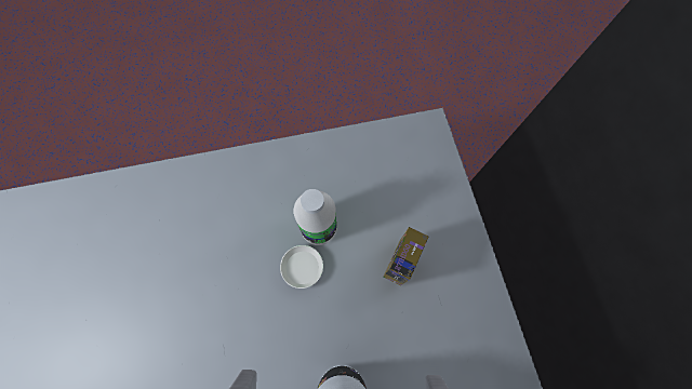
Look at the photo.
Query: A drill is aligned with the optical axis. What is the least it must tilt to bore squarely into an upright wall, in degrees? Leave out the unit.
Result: 70
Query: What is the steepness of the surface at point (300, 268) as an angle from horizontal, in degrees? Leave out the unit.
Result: 0
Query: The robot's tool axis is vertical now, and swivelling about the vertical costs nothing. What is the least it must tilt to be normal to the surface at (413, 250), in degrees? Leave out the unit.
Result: 0
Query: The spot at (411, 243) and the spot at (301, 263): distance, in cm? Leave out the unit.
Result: 18.3
